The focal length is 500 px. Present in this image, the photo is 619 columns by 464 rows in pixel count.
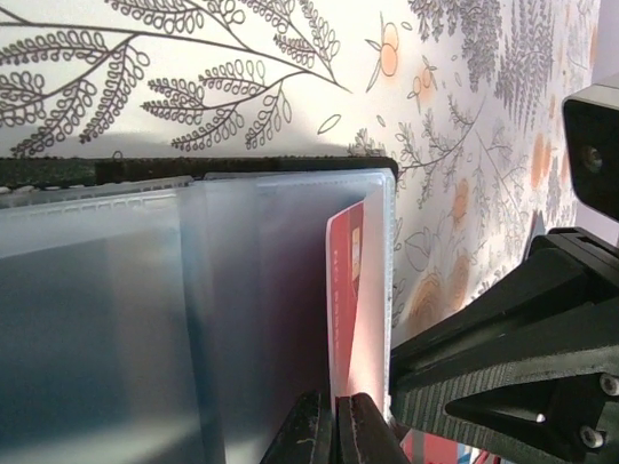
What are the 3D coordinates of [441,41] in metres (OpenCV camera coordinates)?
(0.047, -0.068, 0.176)

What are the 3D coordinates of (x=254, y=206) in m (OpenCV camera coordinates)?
(-0.010, -0.005, 0.093)

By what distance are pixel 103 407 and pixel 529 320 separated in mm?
140

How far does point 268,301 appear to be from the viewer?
0.101 m

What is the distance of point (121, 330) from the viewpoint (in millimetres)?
68

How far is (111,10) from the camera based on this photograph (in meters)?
0.072

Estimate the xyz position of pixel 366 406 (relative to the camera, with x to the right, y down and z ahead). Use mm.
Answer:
(10, 29, 82)

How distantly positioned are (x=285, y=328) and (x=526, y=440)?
0.100 metres

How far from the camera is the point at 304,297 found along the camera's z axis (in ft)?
0.371

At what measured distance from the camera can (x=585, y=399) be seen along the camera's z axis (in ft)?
0.494

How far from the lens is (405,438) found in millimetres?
177

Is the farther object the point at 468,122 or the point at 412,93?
the point at 468,122

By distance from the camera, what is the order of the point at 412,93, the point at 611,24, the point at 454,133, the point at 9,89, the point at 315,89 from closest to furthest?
the point at 9,89, the point at 315,89, the point at 412,93, the point at 454,133, the point at 611,24

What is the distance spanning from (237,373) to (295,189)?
4.0 centimetres

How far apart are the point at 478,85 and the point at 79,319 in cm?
20.1

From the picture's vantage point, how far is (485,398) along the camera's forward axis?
6.57 inches

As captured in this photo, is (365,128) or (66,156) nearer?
(66,156)

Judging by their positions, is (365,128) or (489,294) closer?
(365,128)

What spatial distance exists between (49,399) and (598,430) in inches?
6.10

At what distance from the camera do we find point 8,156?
0.206 feet

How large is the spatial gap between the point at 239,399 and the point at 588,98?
135 mm

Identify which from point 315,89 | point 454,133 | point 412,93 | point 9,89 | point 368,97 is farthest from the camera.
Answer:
point 454,133

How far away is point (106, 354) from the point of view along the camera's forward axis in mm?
67
